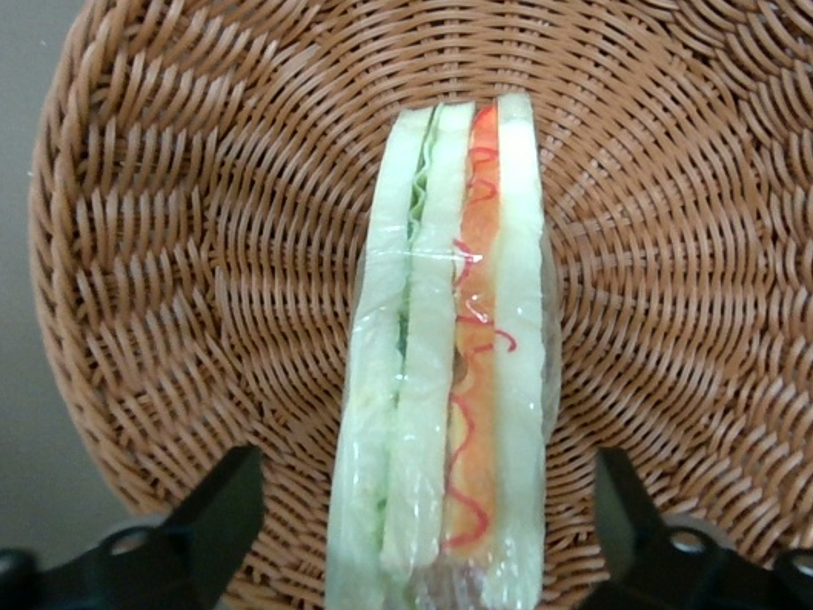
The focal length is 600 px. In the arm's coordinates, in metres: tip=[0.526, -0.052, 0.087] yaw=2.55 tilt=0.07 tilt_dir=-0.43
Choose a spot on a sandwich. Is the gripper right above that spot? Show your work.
Sandwich: pixel (451, 369)
Going straight down, the gripper lands at: (433, 460)
Offset right in the image ≈ 0.007 m
Offset up in the image ≈ 0.030 m
Image right, in the arm's axes = (cos(yaw), sin(yaw)) = (cos(2.55), sin(2.55)) = (-0.830, 0.558)
Image up, in the arm's axes = (-sin(yaw), cos(yaw)) = (-0.558, -0.830)
Move = offset right × image right + offset up × image up = 0.007 × (-0.830, 0.558) + 0.030 × (-0.558, -0.830) = (-0.023, -0.021) m
Target = tip + move = (0.526, -0.052) + (-0.023, -0.021) = (0.503, -0.073) m
Distance to move = √((-0.023)² + (-0.021)²) = 0.031 m
Lined up (within 0.02 m)? 0.031 ≥ 0.02, so no
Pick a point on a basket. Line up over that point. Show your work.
Basket: pixel (781, 200)
Going straight down, the gripper lands at: (433, 460)
Offset right in the image ≈ 0.116 m
Offset up in the image ≈ 0.066 m
Image right, in the arm's axes = (cos(yaw), sin(yaw)) = (cos(2.55), sin(2.55)) = (-0.830, 0.558)
Image up, in the arm's axes = (-sin(yaw), cos(yaw)) = (-0.558, -0.830)
Move = offset right × image right + offset up × image up = 0.116 × (-0.830, 0.558) + 0.066 × (-0.558, -0.830) = (-0.133, 0.010) m
Target = tip + move = (0.526, -0.052) + (-0.133, 0.010) = (0.393, -0.042) m
Distance to move = √((-0.133)² + 0.010²) = 0.133 m
Lined up before the move (within 0.02 m)? 0.133 ≥ 0.02, so no
